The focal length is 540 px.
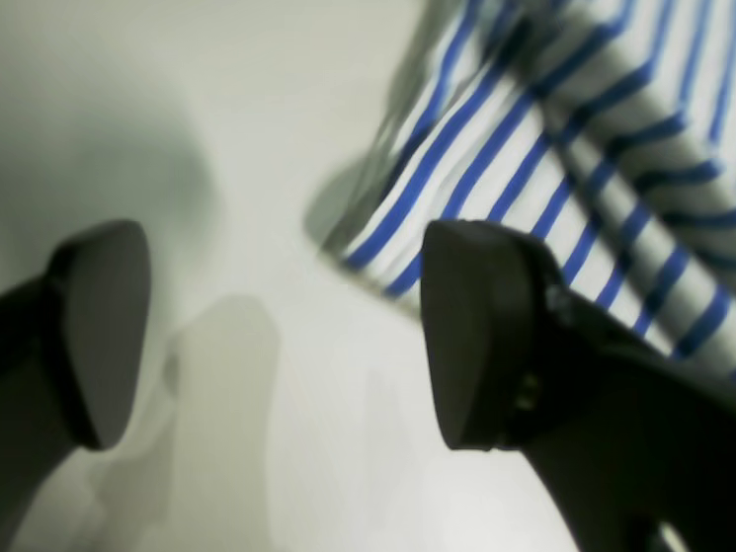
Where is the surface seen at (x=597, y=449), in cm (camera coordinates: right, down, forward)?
(2.9, 2.2, 7.4)

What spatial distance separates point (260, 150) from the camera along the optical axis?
0.18 meters

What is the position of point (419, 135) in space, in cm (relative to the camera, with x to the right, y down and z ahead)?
(1.7, -4.9, 19.0)

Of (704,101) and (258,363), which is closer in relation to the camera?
(258,363)

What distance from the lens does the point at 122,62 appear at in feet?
0.57

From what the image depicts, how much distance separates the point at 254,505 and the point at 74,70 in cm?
15.3

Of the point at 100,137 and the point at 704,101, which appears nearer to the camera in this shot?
the point at 100,137

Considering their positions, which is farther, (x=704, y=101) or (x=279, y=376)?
(x=704, y=101)

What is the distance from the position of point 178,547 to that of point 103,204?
10.7cm

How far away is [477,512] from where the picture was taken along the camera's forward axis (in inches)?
6.85

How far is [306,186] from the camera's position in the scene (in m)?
0.18

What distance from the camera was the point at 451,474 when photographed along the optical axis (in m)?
0.17

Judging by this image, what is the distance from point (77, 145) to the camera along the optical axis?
165 mm

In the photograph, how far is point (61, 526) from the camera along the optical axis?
0.14 metres

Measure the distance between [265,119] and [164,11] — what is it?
0.05 m

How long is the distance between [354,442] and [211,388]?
0.154 feet

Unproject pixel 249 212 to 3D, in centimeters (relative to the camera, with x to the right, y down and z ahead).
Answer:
(-4.0, -2.1, 17.5)

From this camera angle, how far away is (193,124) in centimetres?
17.6

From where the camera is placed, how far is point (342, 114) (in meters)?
0.19

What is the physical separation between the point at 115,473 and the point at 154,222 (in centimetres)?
7.7

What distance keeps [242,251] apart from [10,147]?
8.3cm
